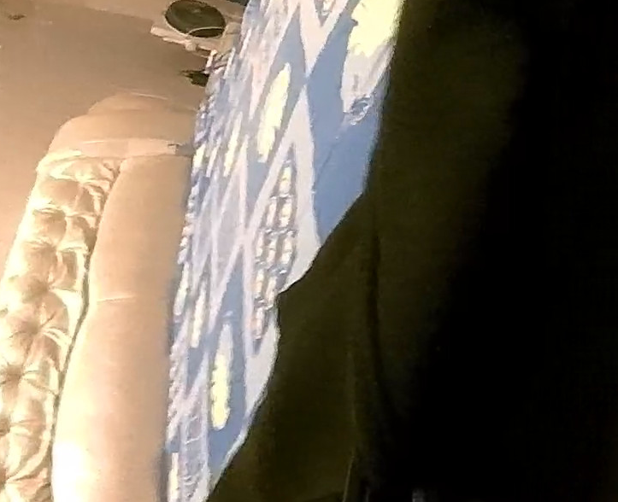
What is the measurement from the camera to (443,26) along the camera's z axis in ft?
0.43

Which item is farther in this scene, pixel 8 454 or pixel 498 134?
pixel 8 454

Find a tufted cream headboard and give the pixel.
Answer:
[33,320]

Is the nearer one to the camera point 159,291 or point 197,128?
point 159,291

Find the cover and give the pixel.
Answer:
(298,141)

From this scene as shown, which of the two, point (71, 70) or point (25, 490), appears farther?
point (71, 70)

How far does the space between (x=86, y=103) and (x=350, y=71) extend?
218.6cm

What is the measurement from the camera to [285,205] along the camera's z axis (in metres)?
0.42

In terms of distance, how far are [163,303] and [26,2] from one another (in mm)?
2678

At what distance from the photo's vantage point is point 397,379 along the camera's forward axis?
4.30 inches

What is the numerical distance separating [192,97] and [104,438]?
133.1 centimetres

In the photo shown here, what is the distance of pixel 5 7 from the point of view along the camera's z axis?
2.68 meters

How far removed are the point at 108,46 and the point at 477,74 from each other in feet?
9.34

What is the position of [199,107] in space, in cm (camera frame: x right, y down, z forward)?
(-40.9, -53.1, 186.6)

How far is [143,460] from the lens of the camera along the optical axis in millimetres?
1020

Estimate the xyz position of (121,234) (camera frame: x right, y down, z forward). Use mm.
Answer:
(-533, -58, 1438)

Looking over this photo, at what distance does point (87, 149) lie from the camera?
1677mm

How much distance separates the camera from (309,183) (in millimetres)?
364

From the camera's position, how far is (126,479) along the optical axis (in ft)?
3.21
